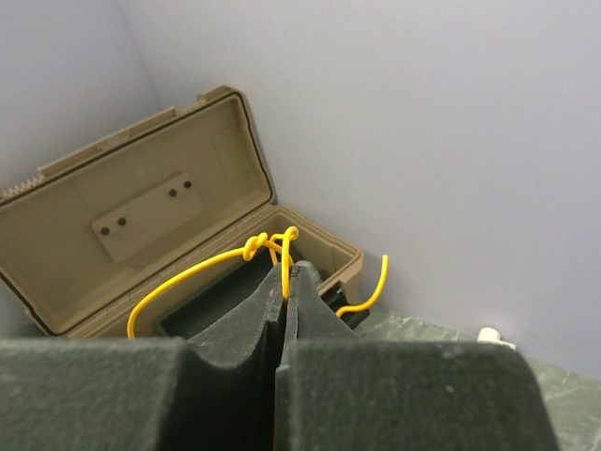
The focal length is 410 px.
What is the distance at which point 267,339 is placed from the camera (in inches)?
3.17

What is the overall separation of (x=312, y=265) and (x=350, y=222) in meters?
0.113

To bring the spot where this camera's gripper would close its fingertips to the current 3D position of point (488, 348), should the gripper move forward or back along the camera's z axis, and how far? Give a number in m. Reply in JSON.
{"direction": "back", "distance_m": 0.116}

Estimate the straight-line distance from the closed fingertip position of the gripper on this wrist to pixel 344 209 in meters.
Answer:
0.574

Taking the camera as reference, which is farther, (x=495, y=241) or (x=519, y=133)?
(x=495, y=241)

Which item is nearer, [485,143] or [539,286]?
[485,143]

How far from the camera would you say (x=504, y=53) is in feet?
1.419

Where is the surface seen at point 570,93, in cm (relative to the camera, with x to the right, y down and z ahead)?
(28.4, -13.9, 42.1)

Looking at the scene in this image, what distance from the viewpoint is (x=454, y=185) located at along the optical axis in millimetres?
562

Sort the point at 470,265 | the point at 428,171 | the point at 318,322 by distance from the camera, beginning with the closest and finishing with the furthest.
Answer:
1. the point at 318,322
2. the point at 428,171
3. the point at 470,265

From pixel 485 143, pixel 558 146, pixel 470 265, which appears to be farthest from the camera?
pixel 470 265

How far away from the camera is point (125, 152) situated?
61.8 centimetres

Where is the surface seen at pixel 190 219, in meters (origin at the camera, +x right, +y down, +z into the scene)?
(-0.196, -0.011, 0.726)

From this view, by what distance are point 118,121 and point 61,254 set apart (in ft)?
0.803

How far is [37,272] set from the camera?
23.59 inches

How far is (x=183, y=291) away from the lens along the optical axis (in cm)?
71.5

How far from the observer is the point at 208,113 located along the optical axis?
677 millimetres

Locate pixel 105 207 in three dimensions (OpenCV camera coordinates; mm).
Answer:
(-303, -28, 635)

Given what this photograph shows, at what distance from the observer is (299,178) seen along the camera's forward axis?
73.4 cm

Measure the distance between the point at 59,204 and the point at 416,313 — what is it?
625 mm

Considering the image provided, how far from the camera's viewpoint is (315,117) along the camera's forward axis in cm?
63.1

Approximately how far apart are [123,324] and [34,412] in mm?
700

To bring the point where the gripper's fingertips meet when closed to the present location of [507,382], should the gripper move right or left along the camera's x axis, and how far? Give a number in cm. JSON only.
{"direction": "right", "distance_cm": 2.0}

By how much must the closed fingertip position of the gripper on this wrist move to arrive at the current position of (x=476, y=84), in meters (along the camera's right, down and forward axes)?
(0.208, -0.182, 0.318)

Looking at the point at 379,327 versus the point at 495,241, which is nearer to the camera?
the point at 495,241

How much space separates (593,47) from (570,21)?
0.035 m

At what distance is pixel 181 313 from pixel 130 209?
197 millimetres
